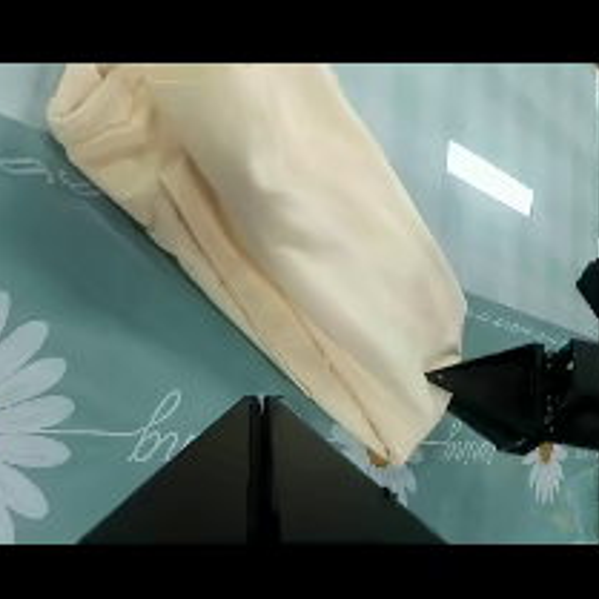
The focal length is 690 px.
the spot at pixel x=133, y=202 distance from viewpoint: 13.3 inches.
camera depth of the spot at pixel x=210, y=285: 14.7 inches.
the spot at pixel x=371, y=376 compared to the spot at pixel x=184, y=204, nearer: The spot at pixel x=184, y=204.
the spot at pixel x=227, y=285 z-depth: 14.9 inches.
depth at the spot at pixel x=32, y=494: 11.4 inches.
